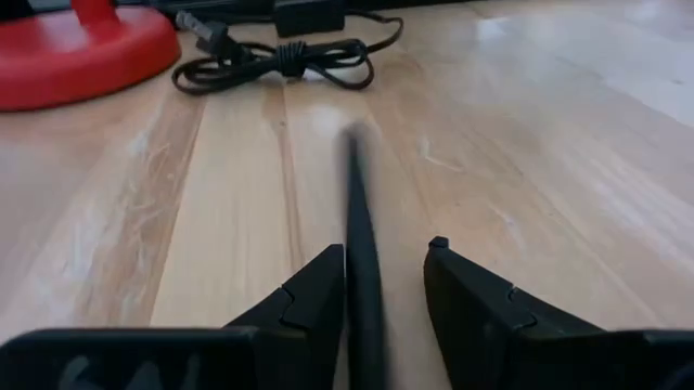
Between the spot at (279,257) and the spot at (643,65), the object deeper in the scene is the spot at (643,65).
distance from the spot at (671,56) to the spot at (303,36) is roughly 262 mm
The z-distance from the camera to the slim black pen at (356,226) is 123 mm.
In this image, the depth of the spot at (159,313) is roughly 103 mm.
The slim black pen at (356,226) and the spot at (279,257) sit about 28 mm from each other.
